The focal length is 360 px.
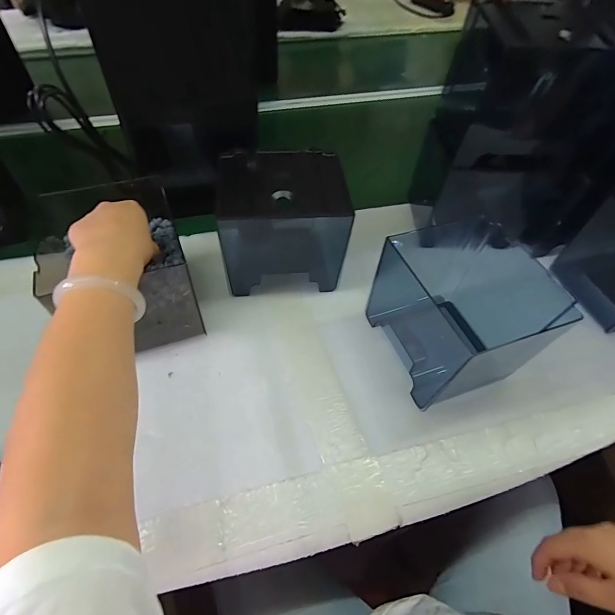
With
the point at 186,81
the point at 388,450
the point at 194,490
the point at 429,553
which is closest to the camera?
the point at 194,490

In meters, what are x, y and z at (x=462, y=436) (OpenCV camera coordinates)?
(0.176, 0.147, 0.408)

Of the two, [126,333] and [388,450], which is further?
[388,450]

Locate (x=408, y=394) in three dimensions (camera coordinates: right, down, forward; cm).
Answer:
(12.1, 10.5, 43.1)

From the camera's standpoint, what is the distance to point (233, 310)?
1.610 feet

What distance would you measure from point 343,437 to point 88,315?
27.8 cm

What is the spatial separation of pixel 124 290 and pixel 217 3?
600mm

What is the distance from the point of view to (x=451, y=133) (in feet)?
1.58

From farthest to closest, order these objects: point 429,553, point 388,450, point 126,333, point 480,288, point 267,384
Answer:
point 429,553
point 480,288
point 267,384
point 388,450
point 126,333

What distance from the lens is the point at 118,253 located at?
0.31m

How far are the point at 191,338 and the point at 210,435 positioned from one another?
0.430 feet

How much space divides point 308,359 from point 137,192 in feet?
1.21

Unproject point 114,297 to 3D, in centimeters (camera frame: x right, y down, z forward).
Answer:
(-15.3, -0.8, 28.1)

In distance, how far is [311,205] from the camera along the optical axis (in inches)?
16.90

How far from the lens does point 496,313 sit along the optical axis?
48.9 cm

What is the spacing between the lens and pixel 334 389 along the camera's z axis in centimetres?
43.3

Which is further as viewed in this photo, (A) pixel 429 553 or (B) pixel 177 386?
(A) pixel 429 553

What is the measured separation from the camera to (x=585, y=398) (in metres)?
0.46

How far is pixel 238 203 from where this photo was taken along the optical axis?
41.7 centimetres

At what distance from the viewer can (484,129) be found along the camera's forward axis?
0.44 meters

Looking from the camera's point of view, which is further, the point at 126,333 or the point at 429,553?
the point at 429,553

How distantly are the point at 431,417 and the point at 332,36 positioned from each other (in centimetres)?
136.3

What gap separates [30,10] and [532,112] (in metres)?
1.58
